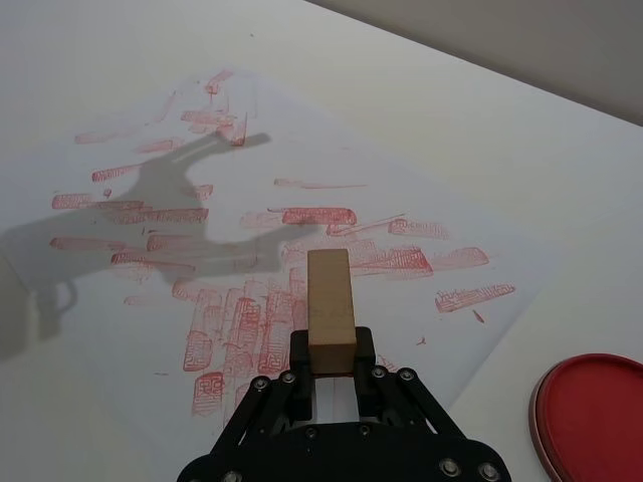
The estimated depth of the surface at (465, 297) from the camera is 19.9 cm.
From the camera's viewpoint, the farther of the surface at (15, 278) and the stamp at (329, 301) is the surface at (15, 278).
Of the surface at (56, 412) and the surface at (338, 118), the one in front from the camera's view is the surface at (56, 412).
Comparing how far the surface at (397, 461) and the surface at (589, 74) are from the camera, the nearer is the surface at (397, 461).
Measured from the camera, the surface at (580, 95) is 31.1 cm away.
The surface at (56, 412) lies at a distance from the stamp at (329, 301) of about 12.2 cm.
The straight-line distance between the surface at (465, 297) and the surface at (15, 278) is 23.2 cm.
